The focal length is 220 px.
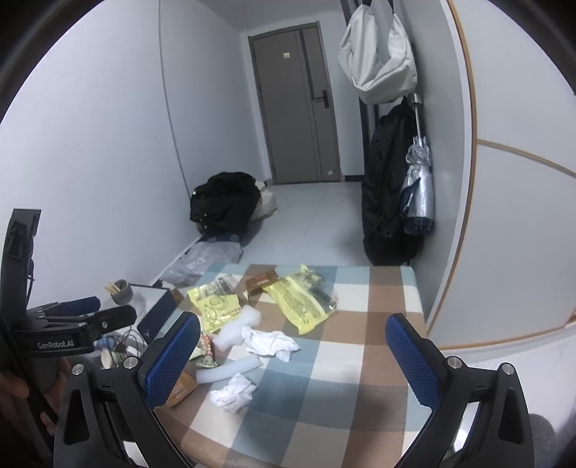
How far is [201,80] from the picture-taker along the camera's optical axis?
4.076 ft

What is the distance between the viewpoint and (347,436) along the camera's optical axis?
17.1 cm

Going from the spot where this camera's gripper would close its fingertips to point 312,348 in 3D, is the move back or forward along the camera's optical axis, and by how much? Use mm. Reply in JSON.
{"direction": "forward", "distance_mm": 156}

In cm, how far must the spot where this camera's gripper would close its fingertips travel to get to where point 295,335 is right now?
20.1

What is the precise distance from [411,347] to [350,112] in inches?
96.81

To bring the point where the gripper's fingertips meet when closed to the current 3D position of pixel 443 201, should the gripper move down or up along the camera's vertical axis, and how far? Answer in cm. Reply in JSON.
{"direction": "up", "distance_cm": 13.3}

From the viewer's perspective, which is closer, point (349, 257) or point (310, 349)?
point (310, 349)

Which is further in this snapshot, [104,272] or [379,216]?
[104,272]

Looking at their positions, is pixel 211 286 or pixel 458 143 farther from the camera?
pixel 211 286

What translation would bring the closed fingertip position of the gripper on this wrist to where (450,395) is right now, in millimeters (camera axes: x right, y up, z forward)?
(50, -11, -83)

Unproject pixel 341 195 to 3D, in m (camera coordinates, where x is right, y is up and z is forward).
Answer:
(0.441, 0.509, 2.018)

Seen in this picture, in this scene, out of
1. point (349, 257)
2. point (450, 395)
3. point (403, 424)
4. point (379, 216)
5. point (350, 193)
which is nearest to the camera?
point (450, 395)

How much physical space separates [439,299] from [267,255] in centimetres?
100.6

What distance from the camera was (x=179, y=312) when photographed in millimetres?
373

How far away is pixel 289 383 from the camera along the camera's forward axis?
0.801ft

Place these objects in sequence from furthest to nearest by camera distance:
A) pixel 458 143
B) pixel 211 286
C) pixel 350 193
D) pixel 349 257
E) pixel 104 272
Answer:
pixel 350 193, pixel 349 257, pixel 104 272, pixel 211 286, pixel 458 143

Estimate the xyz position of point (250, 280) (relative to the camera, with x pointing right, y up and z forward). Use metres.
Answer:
(-0.087, -0.060, 0.424)

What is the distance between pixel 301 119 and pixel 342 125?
45.8cm

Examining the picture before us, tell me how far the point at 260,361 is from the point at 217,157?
1.729m

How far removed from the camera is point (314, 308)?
32.7 cm

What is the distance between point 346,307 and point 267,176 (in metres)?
2.465

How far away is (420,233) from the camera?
44.5cm

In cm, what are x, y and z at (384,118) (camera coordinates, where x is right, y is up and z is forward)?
(22.2, 32.3, 44.7)

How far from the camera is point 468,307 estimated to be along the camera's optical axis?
39.9 cm

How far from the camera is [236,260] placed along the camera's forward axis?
1.230m

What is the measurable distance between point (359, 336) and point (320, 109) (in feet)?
7.821

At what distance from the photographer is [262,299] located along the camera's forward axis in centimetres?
38.4
